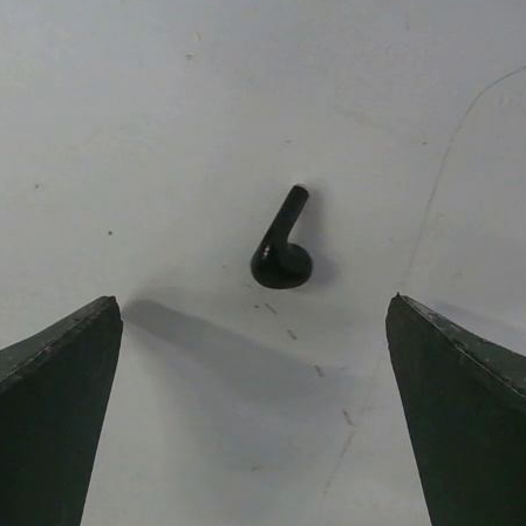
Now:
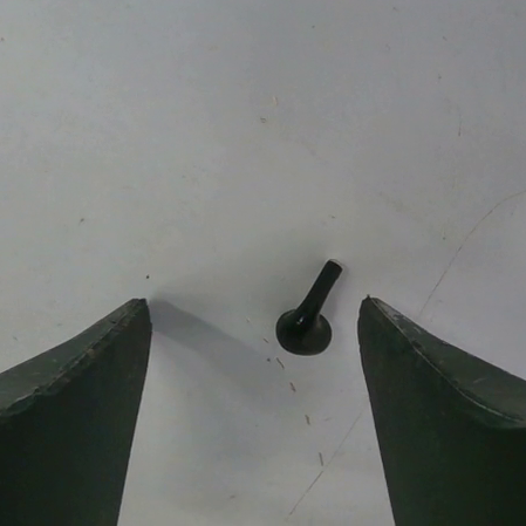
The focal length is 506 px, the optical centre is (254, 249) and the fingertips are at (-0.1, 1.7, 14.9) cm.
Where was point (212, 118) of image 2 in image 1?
[139, 66]
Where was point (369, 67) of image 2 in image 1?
out of view
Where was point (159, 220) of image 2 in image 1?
[110, 175]
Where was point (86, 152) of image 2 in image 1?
[27, 121]
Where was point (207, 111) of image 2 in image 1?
[133, 60]
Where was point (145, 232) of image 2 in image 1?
[99, 188]
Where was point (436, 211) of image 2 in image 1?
[406, 115]
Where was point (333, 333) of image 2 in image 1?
[315, 261]
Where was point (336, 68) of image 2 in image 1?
out of view
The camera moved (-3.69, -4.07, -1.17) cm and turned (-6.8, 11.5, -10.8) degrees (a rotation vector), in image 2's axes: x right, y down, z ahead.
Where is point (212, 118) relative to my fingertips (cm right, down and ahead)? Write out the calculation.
In image 1: (139, 66)
Lens distortion: small
With the camera's turn undone = (139, 66) rotated by (6.8, -11.5, 10.8) degrees = (64, -51)
Shift in y = -51 - 118 = -169 px
Pixels from centre = -51 - 249 = -300 px
Depth = (focal length * move down - pixels from centre * move ahead) / shift = (506 * (-4.07) - (-300) * (-1.17)) / (-169) = (-2059.42 - 351) / (-169) = -2410.42 / (-169) = 14.3 cm
Right of the camera = (x - centre x) * depth / focal length = (212 - 254) * 14.3 / 506 = -1.2 cm
Down from the camera = (y - centre y) * depth / focal length = (118 - 249) * 14.3 / 506 = -3.7 cm
Offset = (right, down, depth) - fingertips = (-1.2, -3.7, 14.3) - (-0.1, 1.7, 14.9) = (-1.1, -5.4, -0.6) cm
Between the fingers? no
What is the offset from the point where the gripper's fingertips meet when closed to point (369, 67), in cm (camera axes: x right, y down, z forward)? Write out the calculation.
In image 1: out of view, so can't triangulate
Estimated depth: about 14.9 cm
Right of the camera = (x - centre x) * depth / focal length = (369 - 254) * 14.9 / 506 = 3.4 cm
Down from the camera = (y - centre y) * depth / focal length = (67 - 249) * 14.9 / 506 = -5.4 cm
Offset = (right, down, depth) - fingertips = (3.4, -5.4, 14.9) - (-0.1, 1.7, 14.9) = (3.5, -7.1, 0.0) cm
Between the fingers? no
